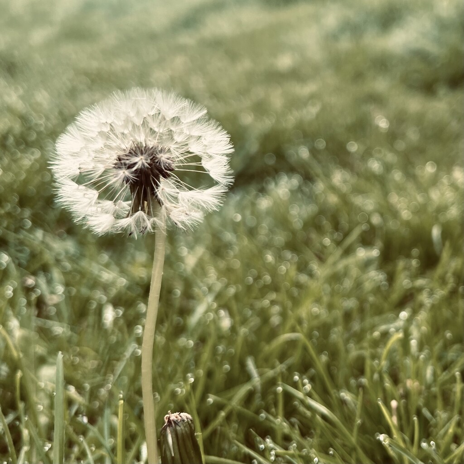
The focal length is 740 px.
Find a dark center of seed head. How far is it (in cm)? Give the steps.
Location: (144, 173)
Edges: (141, 210), (146, 145)
Span in pixels = √((146 - 141)² + (210 - 145)²) = 65 px
Physical span ≈ 1.5 cm
Depth = focal length × physical span / span in pixels = 740 × 1.5 / 65 = 17.1 cm
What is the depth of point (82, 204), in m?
0.188
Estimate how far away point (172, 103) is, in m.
0.202
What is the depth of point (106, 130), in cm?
18.8
